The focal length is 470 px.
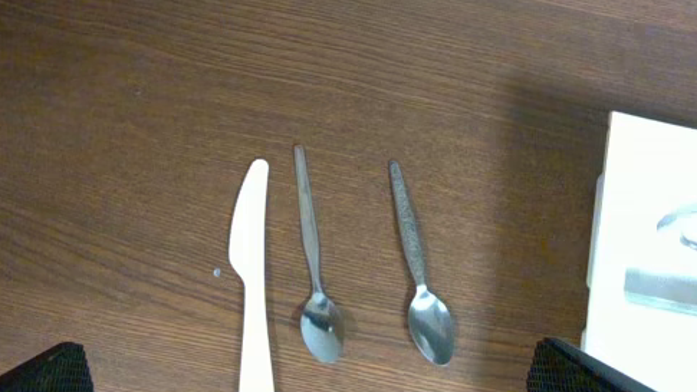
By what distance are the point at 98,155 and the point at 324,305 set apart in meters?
0.180

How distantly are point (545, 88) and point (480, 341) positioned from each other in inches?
7.28

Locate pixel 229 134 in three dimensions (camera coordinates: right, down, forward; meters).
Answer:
(-0.081, -0.042, 0.313)

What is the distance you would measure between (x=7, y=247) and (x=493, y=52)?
1.174 ft

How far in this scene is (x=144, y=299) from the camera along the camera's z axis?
0.285 m

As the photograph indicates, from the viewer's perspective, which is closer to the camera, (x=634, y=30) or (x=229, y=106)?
(x=229, y=106)

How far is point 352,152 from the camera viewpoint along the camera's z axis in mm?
321

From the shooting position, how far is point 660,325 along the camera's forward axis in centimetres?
31.7

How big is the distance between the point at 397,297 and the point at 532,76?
188 millimetres

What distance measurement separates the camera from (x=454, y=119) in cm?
33.4

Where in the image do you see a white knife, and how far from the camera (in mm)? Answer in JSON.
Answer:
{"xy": [255, 300], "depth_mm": 292}

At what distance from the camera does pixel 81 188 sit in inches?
11.59

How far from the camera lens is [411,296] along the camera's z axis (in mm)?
306

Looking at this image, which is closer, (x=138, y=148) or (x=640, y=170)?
(x=640, y=170)

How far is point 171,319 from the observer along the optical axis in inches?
11.21

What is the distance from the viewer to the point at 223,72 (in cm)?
32.2

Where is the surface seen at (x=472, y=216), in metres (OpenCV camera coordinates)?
(0.083, 0.014, 0.321)
